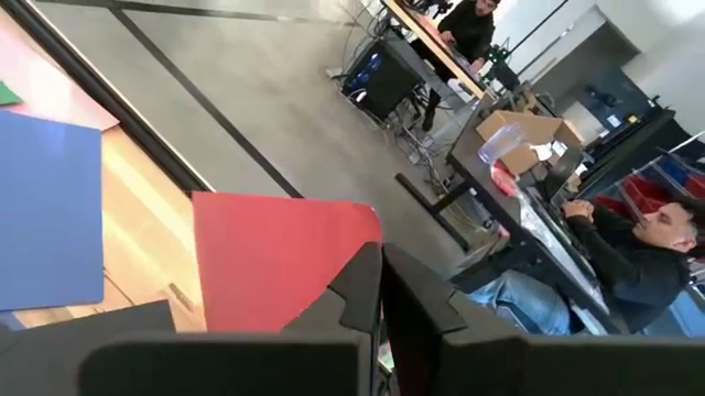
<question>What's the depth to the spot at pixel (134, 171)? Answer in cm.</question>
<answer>around 44.9 cm</answer>
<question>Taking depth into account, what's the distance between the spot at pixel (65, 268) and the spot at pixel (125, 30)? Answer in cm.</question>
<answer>around 224.8 cm</answer>
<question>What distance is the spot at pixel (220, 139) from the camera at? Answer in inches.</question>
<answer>around 78.0 in</answer>
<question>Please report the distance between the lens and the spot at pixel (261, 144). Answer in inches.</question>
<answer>around 84.1 in</answer>
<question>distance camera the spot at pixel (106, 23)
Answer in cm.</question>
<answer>around 197.8 cm</answer>
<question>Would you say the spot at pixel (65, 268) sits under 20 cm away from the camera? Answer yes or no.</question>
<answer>no</answer>
